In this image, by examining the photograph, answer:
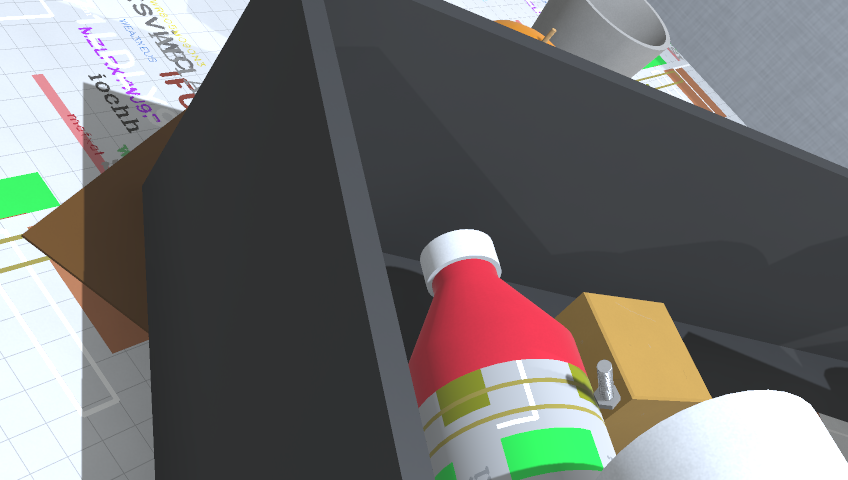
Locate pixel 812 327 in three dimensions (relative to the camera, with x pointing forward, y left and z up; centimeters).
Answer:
(55.8, -22.0, -5.0)

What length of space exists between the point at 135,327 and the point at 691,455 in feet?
0.612

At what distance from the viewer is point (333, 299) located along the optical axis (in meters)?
0.228

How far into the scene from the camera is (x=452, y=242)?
37.8 centimetres

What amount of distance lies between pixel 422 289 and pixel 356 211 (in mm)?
187

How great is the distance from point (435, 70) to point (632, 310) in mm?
136

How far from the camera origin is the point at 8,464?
27.6 centimetres

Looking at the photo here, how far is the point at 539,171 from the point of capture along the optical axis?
400 mm

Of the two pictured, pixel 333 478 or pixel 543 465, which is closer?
pixel 333 478

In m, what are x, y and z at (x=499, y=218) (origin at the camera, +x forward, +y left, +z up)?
(0.418, -0.032, 0.009)

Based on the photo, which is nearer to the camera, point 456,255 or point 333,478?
point 333,478

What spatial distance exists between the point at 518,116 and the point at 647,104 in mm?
52

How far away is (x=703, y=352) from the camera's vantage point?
0.515 m

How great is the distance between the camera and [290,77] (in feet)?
0.905

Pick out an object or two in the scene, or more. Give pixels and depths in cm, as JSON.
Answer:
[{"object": "bolt", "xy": [606, 387], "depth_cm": 32.4}]

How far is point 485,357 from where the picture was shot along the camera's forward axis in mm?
326

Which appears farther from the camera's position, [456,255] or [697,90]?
[697,90]

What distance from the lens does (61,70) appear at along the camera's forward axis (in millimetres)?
386
